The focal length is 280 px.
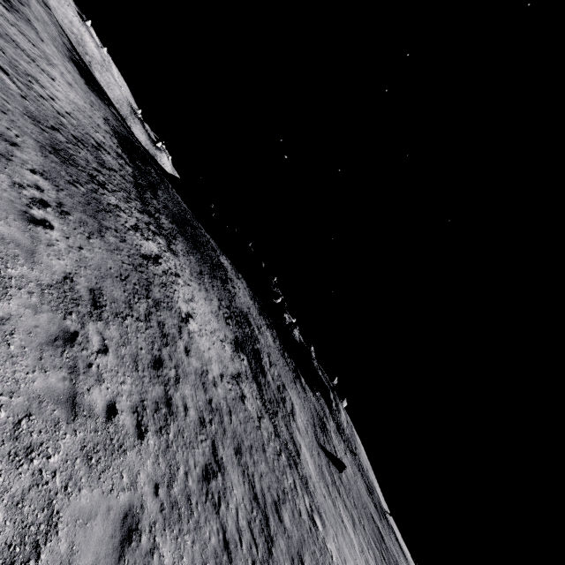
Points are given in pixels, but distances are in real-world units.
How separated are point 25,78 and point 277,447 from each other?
90.0ft

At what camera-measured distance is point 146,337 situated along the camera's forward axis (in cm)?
1075

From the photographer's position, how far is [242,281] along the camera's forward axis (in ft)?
182

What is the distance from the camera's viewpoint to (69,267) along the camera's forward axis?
8531mm

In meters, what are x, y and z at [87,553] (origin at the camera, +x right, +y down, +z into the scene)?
(-2.89, 4.02, 4.20)

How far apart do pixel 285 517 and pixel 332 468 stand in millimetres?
24904

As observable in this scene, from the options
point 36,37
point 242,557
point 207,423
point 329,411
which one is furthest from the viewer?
point 329,411

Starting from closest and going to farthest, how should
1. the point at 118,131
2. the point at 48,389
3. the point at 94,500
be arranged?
the point at 94,500 → the point at 48,389 → the point at 118,131

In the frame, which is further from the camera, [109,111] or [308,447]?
[109,111]

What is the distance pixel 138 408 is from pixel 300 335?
67.6m

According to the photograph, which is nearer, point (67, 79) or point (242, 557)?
point (242, 557)

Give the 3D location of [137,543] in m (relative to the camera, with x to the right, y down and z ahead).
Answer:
(-2.63, 4.72, 5.11)

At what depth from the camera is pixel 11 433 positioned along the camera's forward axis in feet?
13.7

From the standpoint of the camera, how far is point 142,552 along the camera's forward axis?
5105 millimetres

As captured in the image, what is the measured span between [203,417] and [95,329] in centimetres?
574

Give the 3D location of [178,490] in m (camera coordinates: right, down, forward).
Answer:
(-2.63, 5.28, 7.17)

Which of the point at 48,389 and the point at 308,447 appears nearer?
the point at 48,389

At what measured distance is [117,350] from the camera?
8383 mm

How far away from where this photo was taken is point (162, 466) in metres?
7.14

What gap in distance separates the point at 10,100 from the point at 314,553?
2494 centimetres

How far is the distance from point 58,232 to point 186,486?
28.5ft

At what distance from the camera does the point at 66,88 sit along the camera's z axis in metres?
25.2

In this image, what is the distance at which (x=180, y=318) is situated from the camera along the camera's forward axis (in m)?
16.3
